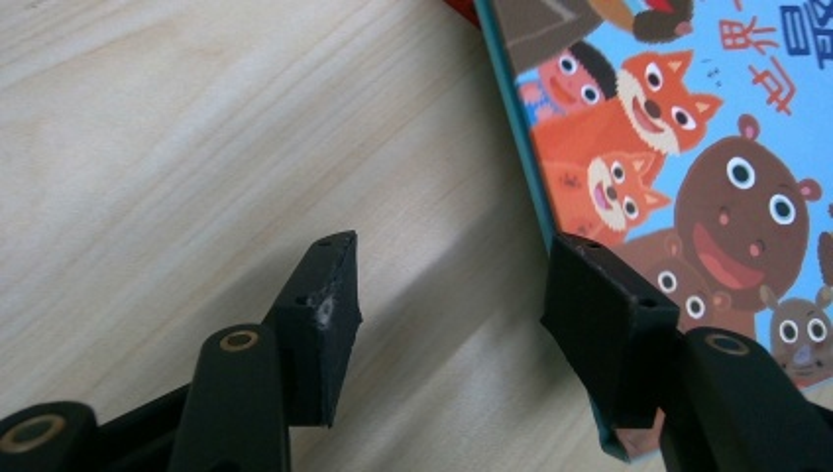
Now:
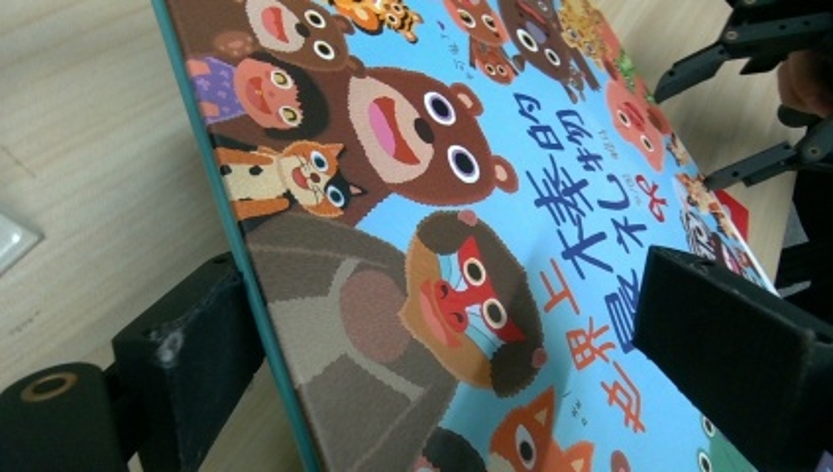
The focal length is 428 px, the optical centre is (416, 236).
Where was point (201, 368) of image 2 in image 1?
on the gripper
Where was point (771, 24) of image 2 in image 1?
out of view
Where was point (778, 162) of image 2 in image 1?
out of view
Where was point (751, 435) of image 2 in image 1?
on the gripper
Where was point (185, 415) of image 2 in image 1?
on the gripper
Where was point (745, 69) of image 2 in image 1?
out of view
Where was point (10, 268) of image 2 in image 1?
out of view
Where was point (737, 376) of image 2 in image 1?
on the gripper
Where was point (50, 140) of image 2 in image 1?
out of view
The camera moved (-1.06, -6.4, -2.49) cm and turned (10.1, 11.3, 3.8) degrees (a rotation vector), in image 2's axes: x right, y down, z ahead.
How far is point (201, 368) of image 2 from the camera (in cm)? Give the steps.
In image 1: it moves with the camera, so can't triangulate
Estimated depth ≈ 6.4 cm
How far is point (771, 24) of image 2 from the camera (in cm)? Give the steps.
In image 1: out of view, so can't triangulate
Estimated depth ≈ 23.1 cm
